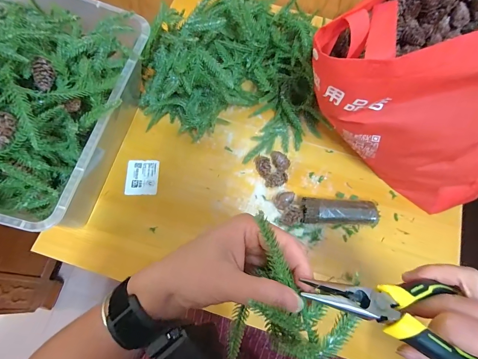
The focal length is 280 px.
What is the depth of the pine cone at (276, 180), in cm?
43.4
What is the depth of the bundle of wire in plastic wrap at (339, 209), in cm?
41.5
